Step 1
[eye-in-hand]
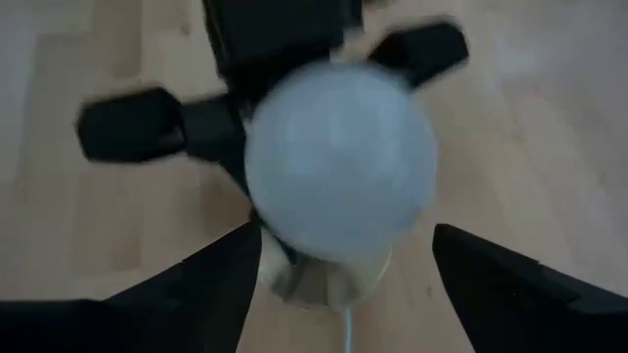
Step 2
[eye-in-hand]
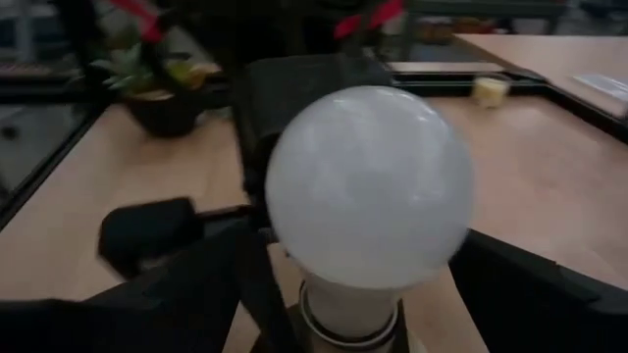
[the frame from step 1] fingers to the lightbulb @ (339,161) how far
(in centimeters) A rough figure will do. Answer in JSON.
{"estimate_cm": 3}
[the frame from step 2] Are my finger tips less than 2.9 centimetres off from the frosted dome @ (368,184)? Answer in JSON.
{"estimate": false}
